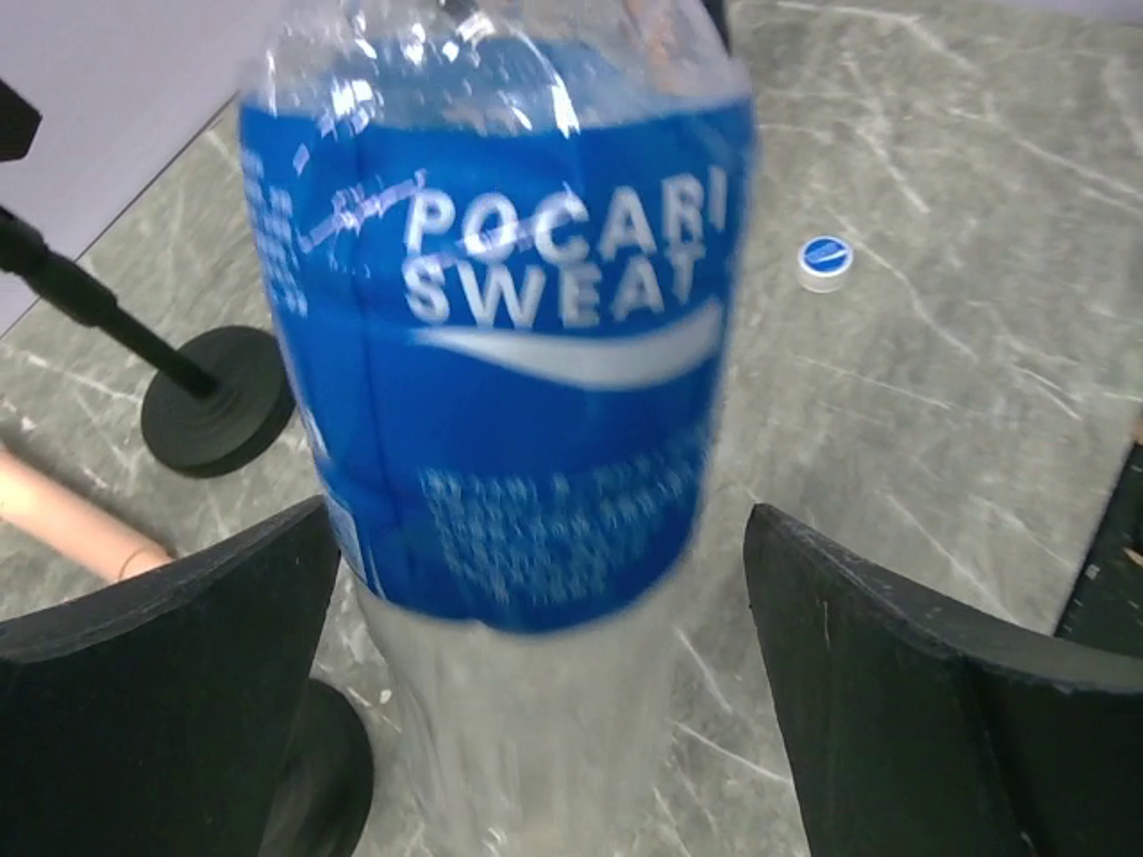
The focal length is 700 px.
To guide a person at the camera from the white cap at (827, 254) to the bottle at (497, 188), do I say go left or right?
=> left
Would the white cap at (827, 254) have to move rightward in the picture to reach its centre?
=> no
